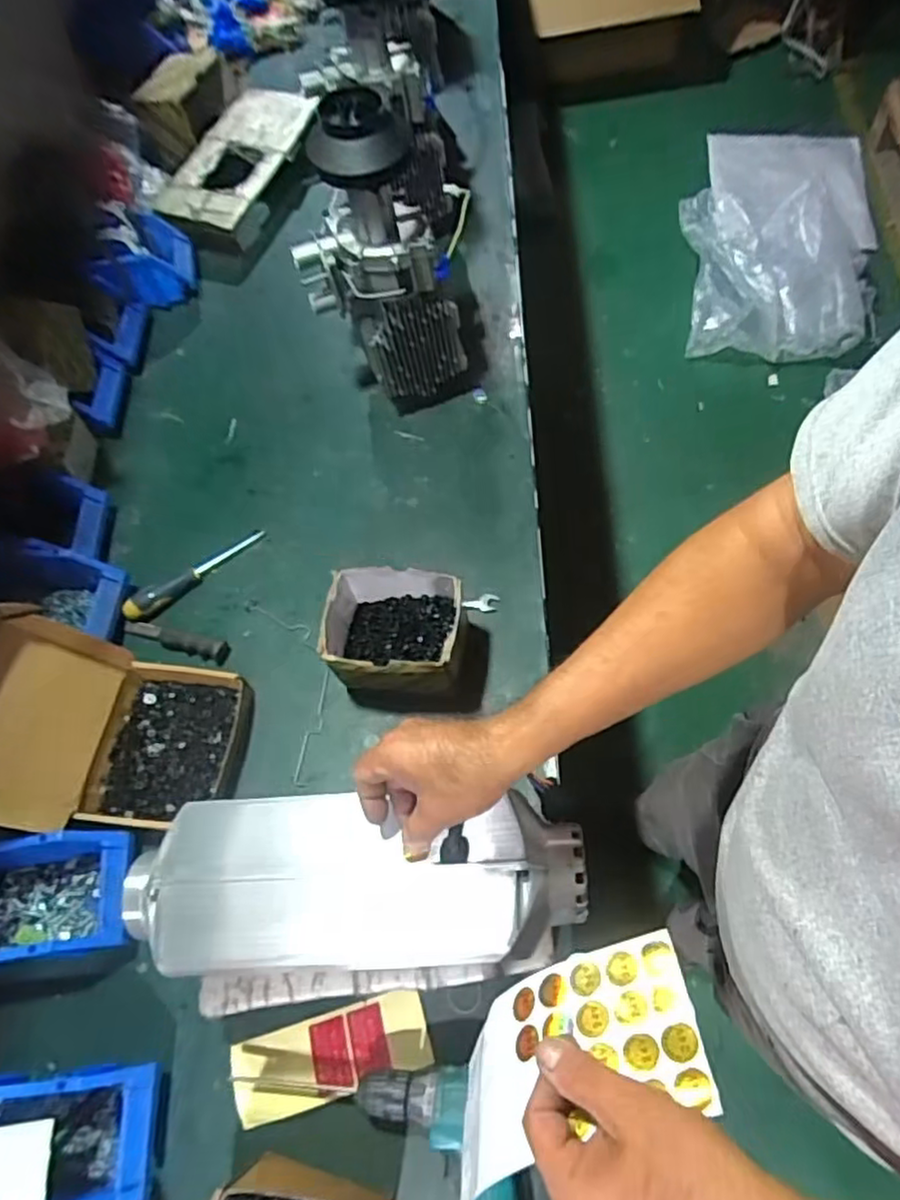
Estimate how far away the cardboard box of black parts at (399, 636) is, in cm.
76.0
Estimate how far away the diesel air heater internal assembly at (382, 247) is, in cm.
81.1
